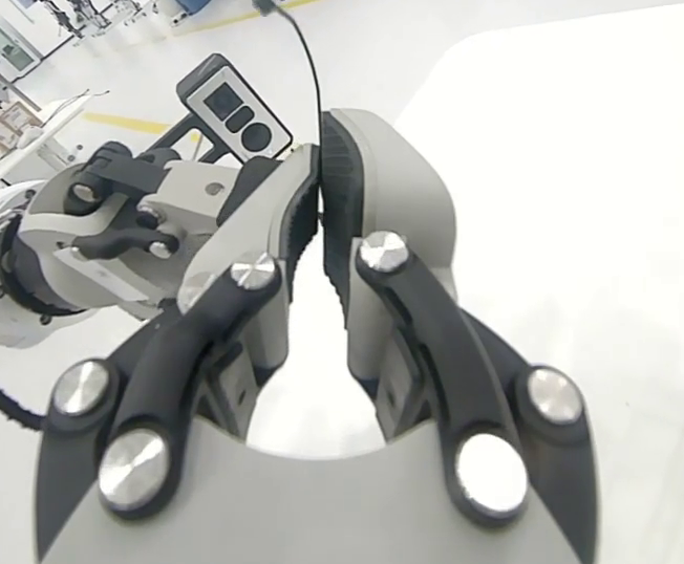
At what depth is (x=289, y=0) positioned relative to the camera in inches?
133.17

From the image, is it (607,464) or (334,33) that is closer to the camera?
(607,464)

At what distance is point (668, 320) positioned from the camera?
0.31 m

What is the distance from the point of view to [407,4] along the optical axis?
230.0cm

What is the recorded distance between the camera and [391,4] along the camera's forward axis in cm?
240.5

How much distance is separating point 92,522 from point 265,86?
281.1 cm

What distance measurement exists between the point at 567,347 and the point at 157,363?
0.31m

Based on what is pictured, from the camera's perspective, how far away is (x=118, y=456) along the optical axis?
0.214 ft

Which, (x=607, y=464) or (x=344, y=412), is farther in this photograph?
(x=344, y=412)

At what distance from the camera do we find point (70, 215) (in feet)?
0.55

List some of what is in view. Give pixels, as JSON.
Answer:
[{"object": "thin black zip tie", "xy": [313, 84]}]

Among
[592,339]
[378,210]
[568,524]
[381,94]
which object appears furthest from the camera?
[381,94]

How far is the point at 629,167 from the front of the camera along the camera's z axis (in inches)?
14.69

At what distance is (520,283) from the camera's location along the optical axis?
0.37 meters

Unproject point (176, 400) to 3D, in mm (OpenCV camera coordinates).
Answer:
(-23, 15, 71)

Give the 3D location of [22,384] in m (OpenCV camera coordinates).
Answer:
(-1.326, 0.390, 2.079)

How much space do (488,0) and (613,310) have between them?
208.3 centimetres

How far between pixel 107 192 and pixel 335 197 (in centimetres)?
10.0
